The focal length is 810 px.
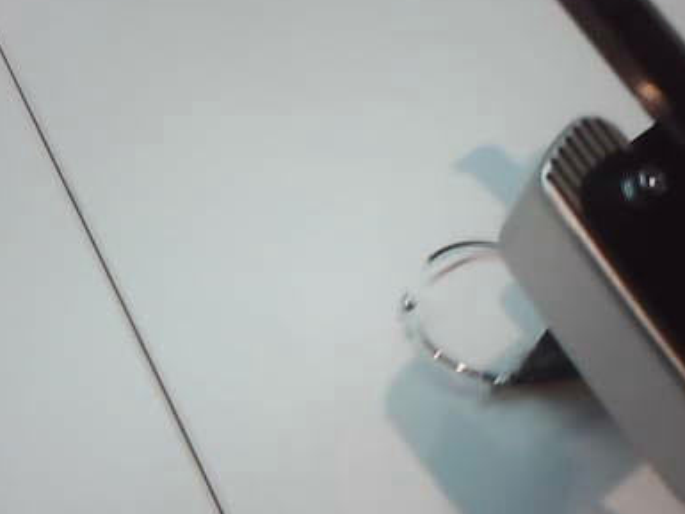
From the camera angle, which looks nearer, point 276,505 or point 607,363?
point 607,363

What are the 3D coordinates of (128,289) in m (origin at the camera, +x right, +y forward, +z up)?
(-0.075, 0.283, -0.011)

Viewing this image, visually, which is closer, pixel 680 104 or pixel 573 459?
pixel 680 104

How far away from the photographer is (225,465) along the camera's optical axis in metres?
0.251

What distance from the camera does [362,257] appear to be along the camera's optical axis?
0.938ft

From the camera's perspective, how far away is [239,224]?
295 mm

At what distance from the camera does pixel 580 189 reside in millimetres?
125

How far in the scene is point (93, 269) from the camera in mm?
288

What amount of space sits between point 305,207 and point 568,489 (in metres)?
0.133

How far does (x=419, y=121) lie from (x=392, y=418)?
120 mm

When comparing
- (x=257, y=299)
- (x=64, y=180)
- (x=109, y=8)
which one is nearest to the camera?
(x=257, y=299)

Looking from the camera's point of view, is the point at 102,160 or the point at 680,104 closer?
the point at 680,104

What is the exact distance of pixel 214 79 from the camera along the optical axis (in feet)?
1.081

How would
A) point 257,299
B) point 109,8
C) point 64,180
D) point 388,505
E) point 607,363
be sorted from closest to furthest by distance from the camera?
point 607,363 < point 388,505 < point 257,299 < point 64,180 < point 109,8

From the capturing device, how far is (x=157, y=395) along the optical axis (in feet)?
0.864

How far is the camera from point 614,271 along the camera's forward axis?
12.1cm

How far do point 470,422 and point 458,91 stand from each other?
0.136 meters

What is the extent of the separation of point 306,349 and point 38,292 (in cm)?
9.8

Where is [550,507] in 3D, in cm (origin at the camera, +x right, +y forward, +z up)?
(6.3, 24.0, -7.5)

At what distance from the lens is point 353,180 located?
30.2 cm

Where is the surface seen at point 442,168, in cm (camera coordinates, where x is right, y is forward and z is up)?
(3.7, 30.4, 3.3)

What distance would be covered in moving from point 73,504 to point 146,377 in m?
0.045
